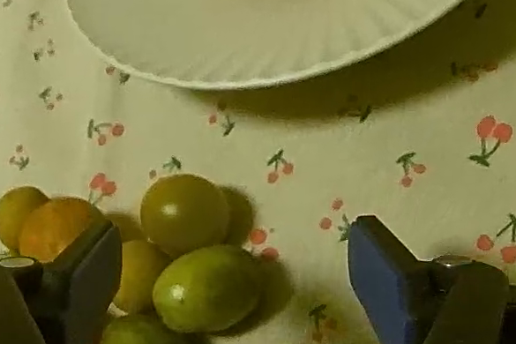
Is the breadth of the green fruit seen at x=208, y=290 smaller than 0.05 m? Yes.
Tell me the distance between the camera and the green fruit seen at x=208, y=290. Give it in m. 0.195 m.
